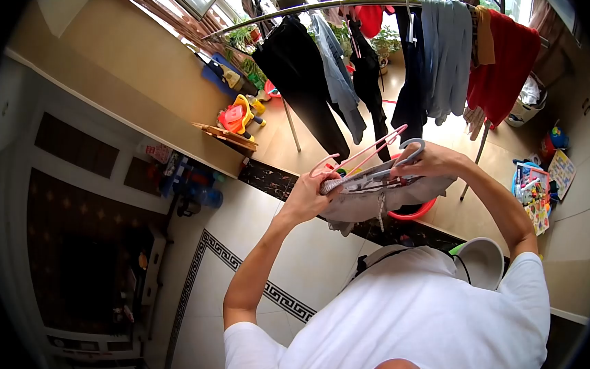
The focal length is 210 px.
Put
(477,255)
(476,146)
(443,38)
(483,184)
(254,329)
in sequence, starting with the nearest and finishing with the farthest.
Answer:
(483,184) → (254,329) → (443,38) → (477,255) → (476,146)

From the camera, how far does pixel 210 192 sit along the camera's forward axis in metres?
2.148

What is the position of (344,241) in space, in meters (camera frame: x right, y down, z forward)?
(0.361, 0.417, 1.468)

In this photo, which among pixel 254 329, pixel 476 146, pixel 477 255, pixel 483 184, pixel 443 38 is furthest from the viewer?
pixel 476 146

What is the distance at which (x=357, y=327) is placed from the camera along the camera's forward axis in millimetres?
247

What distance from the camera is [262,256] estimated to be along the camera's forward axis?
347mm

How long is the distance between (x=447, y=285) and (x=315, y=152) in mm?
1742

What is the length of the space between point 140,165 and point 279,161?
5.692 ft

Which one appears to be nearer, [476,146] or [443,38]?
[443,38]

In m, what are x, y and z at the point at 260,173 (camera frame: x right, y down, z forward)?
(-0.337, -0.109, 2.039)

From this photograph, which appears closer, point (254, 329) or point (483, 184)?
point (483, 184)

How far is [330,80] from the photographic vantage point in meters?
0.618

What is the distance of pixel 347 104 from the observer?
71.5cm

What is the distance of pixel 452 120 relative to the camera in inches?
56.13

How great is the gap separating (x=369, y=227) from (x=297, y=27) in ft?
4.374

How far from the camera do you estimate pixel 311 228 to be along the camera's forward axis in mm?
1576

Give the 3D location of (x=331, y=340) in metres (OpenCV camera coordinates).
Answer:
(0.050, 0.223, 0.239)

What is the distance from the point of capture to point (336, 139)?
1308 mm

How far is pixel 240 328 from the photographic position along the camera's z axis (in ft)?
0.927

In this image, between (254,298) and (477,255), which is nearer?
(254,298)

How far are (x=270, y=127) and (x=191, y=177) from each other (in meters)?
1.047

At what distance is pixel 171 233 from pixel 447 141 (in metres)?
3.222

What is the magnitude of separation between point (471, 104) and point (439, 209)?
913 mm
